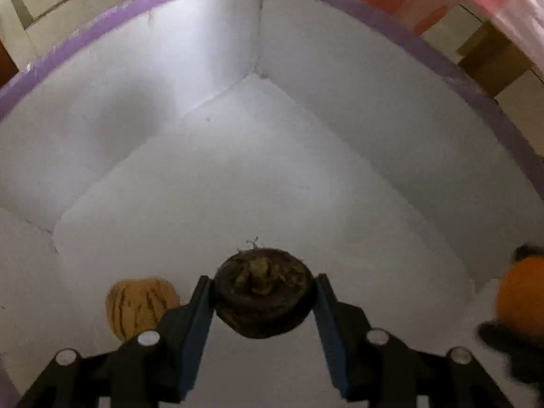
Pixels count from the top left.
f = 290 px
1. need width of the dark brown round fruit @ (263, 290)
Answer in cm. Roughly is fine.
Approx. 4 centimeters
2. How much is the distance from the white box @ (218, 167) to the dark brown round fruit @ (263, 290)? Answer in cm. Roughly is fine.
Approx. 13 centimeters
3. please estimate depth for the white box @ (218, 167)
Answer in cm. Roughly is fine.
Approx. 21 centimeters
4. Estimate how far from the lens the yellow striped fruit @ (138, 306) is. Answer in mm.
Approx. 134 millimeters
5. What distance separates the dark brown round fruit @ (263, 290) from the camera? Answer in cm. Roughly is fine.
Approx. 11 centimeters
